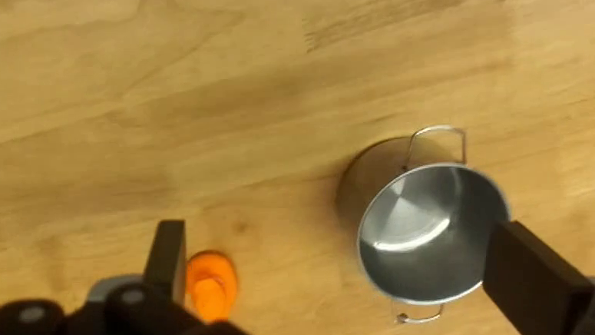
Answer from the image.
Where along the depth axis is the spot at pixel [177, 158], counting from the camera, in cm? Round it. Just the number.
38
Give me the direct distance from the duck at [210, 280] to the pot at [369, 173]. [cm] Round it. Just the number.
12
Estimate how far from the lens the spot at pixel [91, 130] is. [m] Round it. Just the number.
0.36
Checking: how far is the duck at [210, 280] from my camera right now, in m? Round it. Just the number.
0.37
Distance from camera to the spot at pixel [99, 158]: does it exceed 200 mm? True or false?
True
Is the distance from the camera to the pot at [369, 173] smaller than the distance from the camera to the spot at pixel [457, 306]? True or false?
True
